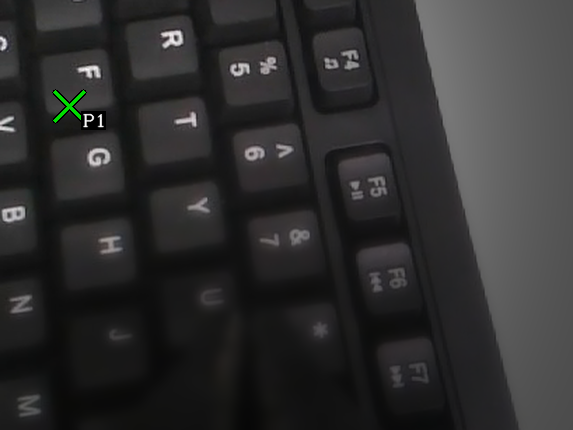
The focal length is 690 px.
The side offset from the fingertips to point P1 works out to 0.04 m left.
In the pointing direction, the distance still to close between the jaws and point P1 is 0.04 m.
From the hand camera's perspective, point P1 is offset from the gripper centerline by 0.04 m up.
